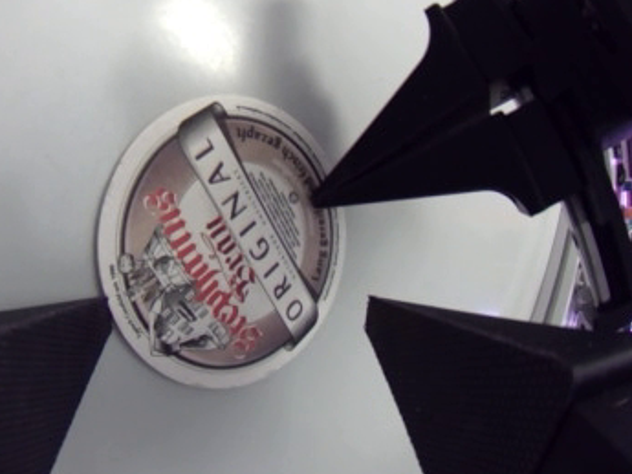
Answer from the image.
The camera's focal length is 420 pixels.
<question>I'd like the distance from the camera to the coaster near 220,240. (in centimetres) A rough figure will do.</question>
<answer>13 centimeters</answer>
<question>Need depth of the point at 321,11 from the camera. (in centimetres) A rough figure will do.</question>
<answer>17 centimeters</answer>
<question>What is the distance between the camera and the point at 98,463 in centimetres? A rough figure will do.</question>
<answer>11 centimeters</answer>
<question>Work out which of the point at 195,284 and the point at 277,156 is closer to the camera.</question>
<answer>The point at 195,284</answer>
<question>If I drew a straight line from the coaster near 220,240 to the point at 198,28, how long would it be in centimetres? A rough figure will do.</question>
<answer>7 centimeters</answer>
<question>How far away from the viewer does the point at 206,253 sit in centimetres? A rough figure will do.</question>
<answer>13 centimeters</answer>
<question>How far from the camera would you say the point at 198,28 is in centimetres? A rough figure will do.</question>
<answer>12 centimeters</answer>
